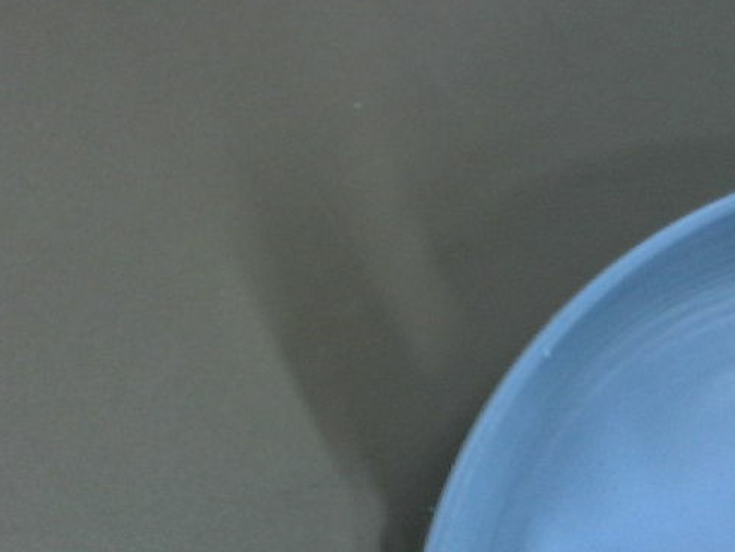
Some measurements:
camera range to the point at 236,283 - 15.8cm.
the point at 37,336 camera range - 15.5cm.
the point at 483,135 distance from viewpoint - 15.8cm.
measured depth of the point at 260,356 - 16.1cm.
